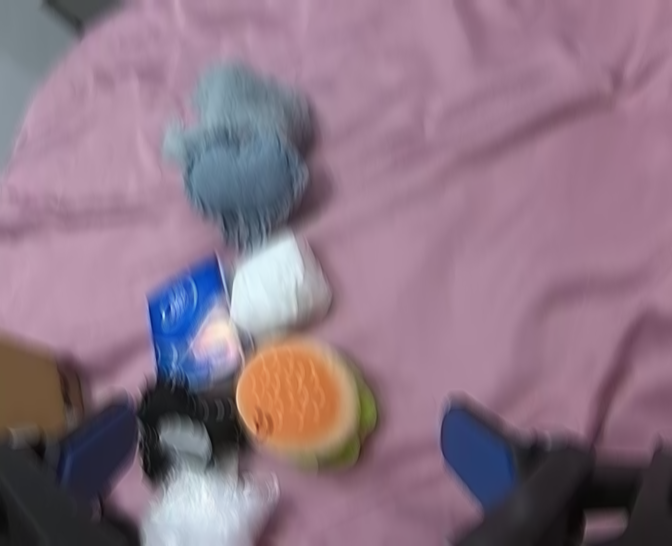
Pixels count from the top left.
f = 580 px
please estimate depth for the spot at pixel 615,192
0.235 m
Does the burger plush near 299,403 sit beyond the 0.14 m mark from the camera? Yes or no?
Yes
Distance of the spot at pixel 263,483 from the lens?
0.247 m
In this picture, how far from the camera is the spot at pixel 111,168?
0.479 m
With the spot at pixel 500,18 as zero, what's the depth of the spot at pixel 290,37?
0.104 m
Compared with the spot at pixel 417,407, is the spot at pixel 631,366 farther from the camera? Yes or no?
No
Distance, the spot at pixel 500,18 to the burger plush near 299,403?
0.238 m
